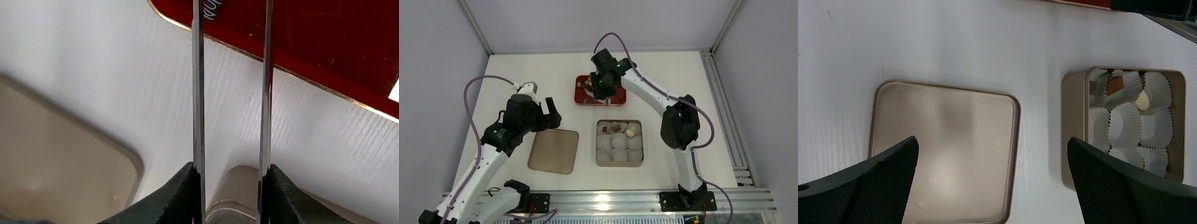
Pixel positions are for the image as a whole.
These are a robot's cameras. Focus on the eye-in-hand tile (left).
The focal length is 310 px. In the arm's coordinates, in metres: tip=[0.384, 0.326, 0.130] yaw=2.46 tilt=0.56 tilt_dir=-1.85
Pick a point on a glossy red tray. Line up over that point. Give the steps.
Glossy red tray: at (339, 29)
Spot straight below the gripper: (265, 106)
Error right in the picture ~ 0.050 m
Error up in the picture ~ 0.061 m
Picture right, in the arm's axes = (cos(yaw), sin(yaw)) = (cos(2.46), sin(2.46)) = (-0.777, 0.630)
Picture up, in the arm's axes = (-sin(yaw), cos(yaw)) = (-0.630, -0.777)
Move = error right * picture right + error up * picture up = 0.050 * (-0.777, 0.630) + 0.061 * (-0.630, -0.777) = (-0.077, -0.016) m
Goal = tip + move = (0.384, 0.326) + (-0.077, -0.016) = (0.307, 0.310) m
Length of the move = sqrt((-0.077)**2 + (-0.016)**2) = 0.079 m
Lined up to begin with (within 0.02 m)? 0.079 >= 0.02, so no
